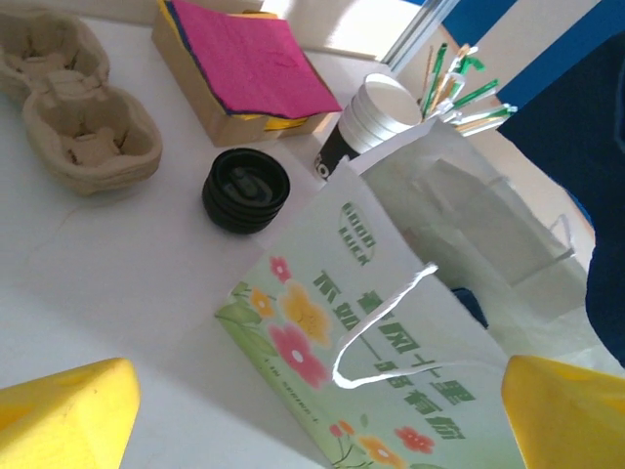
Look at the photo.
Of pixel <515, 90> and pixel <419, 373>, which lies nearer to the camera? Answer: Pixel <419, 373>
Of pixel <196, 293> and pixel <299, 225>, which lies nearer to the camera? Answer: Pixel <299, 225>
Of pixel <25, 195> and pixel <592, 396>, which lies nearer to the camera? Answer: Pixel <592, 396>
